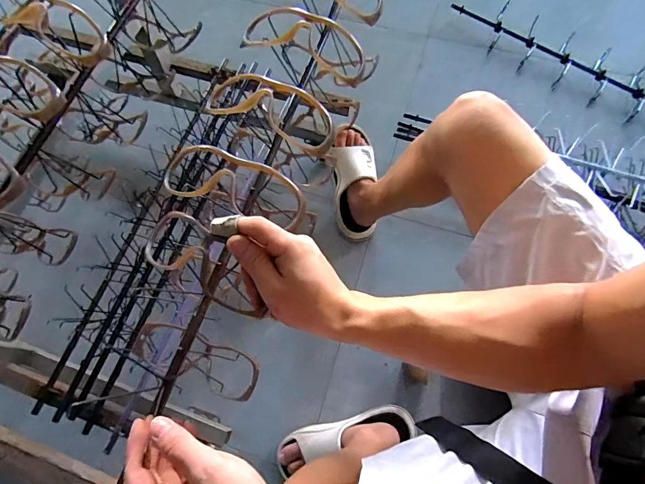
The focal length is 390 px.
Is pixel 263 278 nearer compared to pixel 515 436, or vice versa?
pixel 263 278

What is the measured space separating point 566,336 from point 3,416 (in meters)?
0.78

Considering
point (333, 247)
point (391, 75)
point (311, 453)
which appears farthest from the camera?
point (391, 75)

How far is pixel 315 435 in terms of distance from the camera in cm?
67.9

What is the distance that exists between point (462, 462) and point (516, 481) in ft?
0.20

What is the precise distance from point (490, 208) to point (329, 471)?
15.19 inches

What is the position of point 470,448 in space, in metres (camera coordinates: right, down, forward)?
(0.159, 0.224, 0.432)

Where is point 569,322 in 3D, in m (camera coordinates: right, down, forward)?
(0.186, 0.061, 0.309)

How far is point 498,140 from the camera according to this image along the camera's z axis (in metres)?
0.44

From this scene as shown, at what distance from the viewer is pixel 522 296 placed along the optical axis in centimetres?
34.4

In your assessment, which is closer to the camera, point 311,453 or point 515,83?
point 311,453

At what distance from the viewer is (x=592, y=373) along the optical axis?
0.32m

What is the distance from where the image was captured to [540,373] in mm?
332

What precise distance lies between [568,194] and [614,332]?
0.19 meters

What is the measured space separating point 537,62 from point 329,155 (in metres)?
0.64

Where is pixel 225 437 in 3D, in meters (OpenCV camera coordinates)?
(-0.163, 0.327, 0.636)

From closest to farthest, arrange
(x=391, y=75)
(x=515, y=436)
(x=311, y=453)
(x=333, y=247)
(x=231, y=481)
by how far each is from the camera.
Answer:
(x=231, y=481) → (x=515, y=436) → (x=311, y=453) → (x=333, y=247) → (x=391, y=75)

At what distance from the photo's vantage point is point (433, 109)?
1.01m

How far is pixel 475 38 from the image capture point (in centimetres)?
105.9

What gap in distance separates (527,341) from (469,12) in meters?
1.04

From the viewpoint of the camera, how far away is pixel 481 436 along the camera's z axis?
1.489 ft

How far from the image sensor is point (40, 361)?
66.2cm
